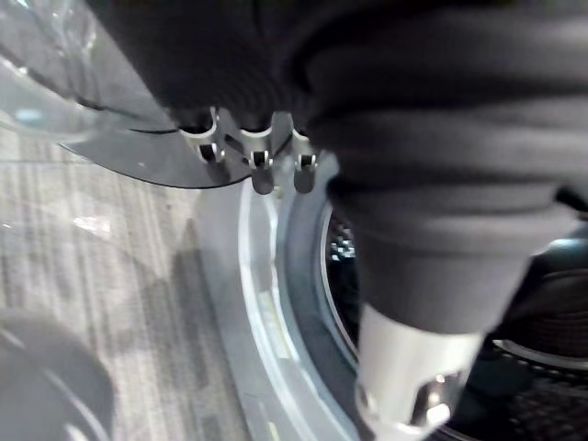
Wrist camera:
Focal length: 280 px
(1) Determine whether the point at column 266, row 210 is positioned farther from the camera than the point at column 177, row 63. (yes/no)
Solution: yes
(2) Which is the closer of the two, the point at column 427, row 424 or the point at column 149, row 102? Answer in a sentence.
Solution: Weighing the point at column 427, row 424 against the point at column 149, row 102 for camera distance, the nearer is the point at column 427, row 424.
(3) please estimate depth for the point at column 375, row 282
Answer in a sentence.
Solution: The point at column 375, row 282 has a depth from the camera of 0.064m.
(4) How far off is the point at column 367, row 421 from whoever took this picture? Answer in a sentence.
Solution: The distance from the camera to the point at column 367, row 421 is 0.071m.
